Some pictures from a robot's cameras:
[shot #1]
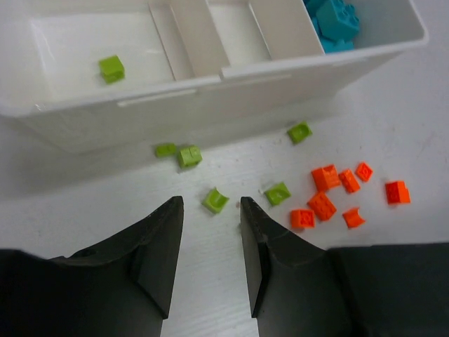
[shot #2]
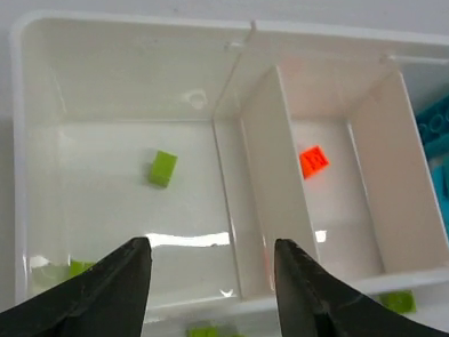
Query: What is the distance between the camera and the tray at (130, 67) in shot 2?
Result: 24.5 cm
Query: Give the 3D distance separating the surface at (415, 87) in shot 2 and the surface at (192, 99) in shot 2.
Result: 15.6 cm
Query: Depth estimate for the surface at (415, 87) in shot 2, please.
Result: 31.2 cm
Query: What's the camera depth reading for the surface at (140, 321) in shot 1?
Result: 7.6 cm
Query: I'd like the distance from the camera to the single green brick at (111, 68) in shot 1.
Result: 21.9 cm
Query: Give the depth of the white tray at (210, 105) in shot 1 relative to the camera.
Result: 20.0 cm
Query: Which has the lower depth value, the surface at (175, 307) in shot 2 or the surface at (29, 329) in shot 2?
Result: The surface at (29, 329) in shot 2
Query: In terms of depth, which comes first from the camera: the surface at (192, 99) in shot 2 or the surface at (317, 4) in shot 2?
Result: The surface at (192, 99) in shot 2
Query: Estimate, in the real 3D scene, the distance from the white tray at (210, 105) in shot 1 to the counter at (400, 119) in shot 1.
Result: 26.1 cm
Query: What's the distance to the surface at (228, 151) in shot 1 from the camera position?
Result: 25.2 cm
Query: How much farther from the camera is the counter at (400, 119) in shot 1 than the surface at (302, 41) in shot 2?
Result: 8.5 cm
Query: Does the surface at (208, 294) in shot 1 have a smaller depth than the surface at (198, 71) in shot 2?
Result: Yes
